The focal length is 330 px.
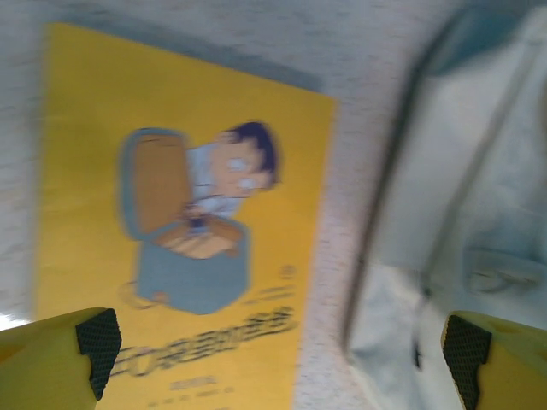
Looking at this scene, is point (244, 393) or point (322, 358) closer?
point (244, 393)

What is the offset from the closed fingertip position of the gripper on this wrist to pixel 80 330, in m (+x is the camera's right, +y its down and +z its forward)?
(-0.047, -0.004, -0.015)

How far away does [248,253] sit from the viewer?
0.187m

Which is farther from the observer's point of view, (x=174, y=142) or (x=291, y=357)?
(x=291, y=357)

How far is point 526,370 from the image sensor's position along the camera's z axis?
2.49 inches

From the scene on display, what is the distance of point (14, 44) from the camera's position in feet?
0.430

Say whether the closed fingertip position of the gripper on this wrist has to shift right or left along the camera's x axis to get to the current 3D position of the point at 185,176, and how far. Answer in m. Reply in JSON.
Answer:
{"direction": "left", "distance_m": 0.044}

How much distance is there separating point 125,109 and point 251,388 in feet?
0.569

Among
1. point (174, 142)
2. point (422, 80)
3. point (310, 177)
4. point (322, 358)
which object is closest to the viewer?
point (174, 142)

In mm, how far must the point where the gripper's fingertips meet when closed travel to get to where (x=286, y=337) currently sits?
126

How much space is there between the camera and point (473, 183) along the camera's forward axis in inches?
9.57

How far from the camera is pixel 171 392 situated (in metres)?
0.180

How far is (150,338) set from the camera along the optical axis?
16.9 centimetres

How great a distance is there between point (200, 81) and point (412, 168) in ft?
0.493

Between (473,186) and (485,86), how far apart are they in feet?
0.230

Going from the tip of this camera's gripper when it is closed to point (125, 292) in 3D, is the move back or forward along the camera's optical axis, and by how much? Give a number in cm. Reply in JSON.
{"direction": "forward", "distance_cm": 6.5}

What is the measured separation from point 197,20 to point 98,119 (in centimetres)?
7.0

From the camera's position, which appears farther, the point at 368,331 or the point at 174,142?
the point at 368,331

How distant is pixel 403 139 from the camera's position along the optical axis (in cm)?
22.9

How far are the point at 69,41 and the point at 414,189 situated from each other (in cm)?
21.2

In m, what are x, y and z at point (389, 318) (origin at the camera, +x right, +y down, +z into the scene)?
(0.089, 0.087, 0.255)

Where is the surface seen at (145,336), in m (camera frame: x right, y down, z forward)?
(-0.065, 0.067, 0.167)

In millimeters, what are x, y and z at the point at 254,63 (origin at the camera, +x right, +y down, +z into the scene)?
(-11, -78, 183)

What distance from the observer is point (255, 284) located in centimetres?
19.3

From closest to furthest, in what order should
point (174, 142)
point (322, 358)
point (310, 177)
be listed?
1. point (174, 142)
2. point (310, 177)
3. point (322, 358)

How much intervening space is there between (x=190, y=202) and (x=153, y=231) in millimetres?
22

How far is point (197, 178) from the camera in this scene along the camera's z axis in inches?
6.48
